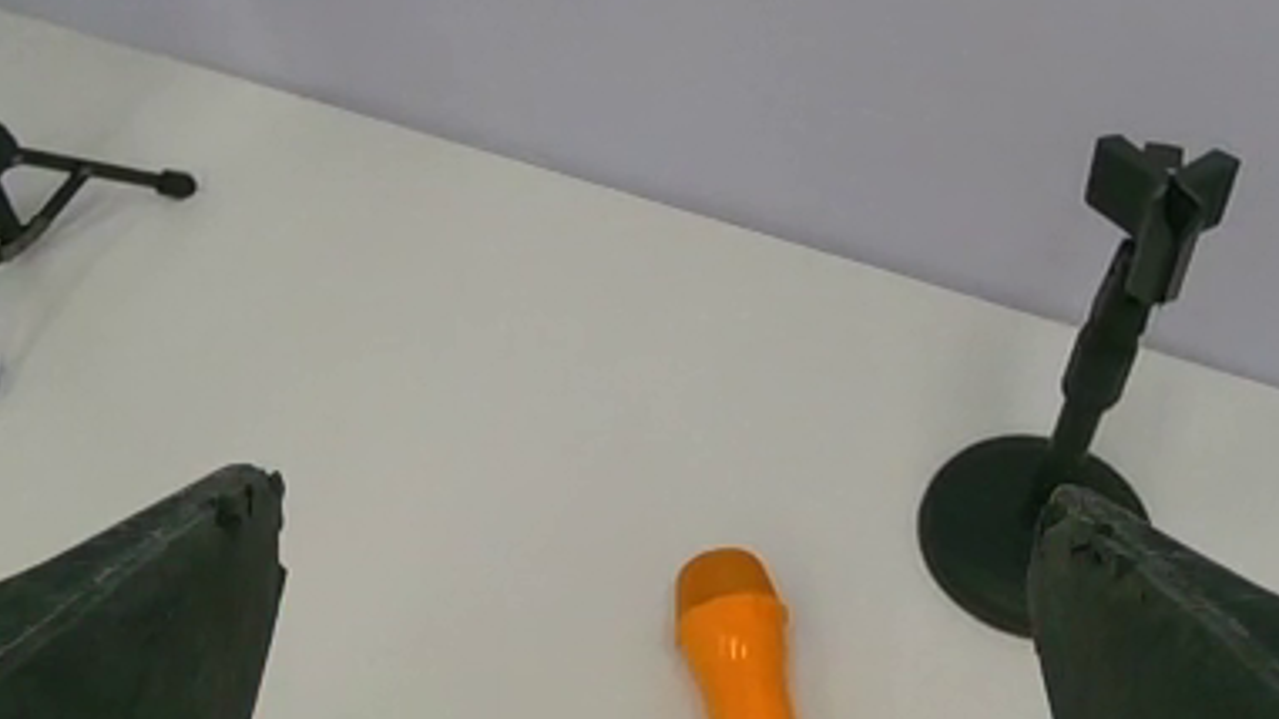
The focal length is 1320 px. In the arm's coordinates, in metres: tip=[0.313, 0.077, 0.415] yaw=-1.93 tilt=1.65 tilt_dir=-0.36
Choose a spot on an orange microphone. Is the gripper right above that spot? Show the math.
Orange microphone: pixel (730, 619)
Where the gripper would land: below the image
Error right in the image ≈ 0.030 m
Error up in the image ≈ 0.209 m
Image right, in the arm's axes = (cos(yaw), sin(yaw)) = (cos(-1.93), sin(-1.93)) = (-0.352, -0.936)
Image up, in the arm's axes = (-sin(yaw), cos(yaw)) = (0.936, -0.352)
Move = error right × image right + error up × image up = 0.030 × (-0.352, -0.936) + 0.209 × (0.936, -0.352) = (0.185, -0.102) m
New position = tip + move = (0.313, 0.077) + (0.185, -0.102) = (0.498, -0.025) m
Distance to move = √(0.185² + (-0.102)²) = 0.211 m
Lined up (within 0.02 m)? 0.211 ≥ 0.02, so no
